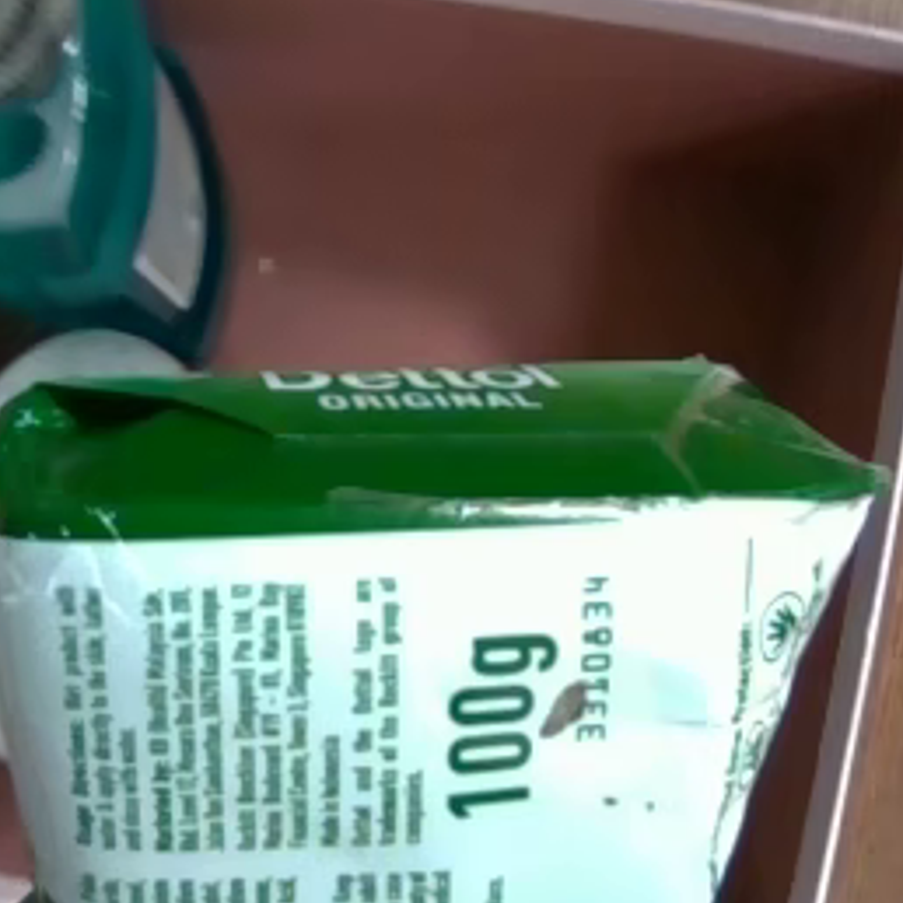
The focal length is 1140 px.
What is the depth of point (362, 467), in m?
0.061
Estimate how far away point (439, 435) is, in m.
0.063
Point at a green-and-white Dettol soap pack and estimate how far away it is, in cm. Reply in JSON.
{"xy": [407, 607], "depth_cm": 6.1}
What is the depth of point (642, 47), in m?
0.228
